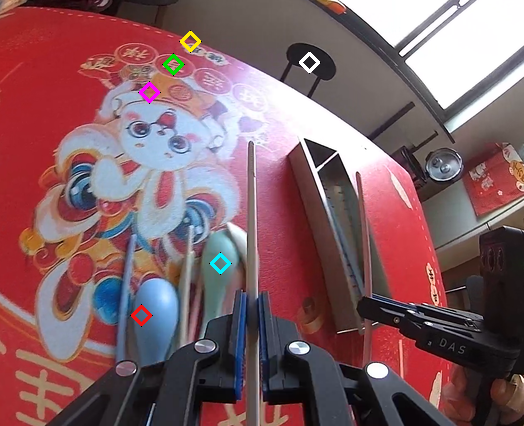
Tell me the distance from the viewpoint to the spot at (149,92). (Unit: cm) Somewhere near 30.4 centimeters.
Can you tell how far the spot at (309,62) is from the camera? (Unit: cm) It's roughly 89.0 centimeters from the lens.
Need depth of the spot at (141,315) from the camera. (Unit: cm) Its depth is about 16.8 centimeters.
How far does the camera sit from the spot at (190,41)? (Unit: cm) Roughly 43.9 centimeters from the viewpoint.
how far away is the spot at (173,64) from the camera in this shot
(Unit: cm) It's roughly 36.5 centimeters from the lens.
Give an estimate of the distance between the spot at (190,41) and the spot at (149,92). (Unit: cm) 23.9 centimeters
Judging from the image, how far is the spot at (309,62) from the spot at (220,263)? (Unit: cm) I'd say 96.4 centimeters.
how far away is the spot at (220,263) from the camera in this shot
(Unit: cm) The camera is 21.8 centimeters from the spot at (220,263).
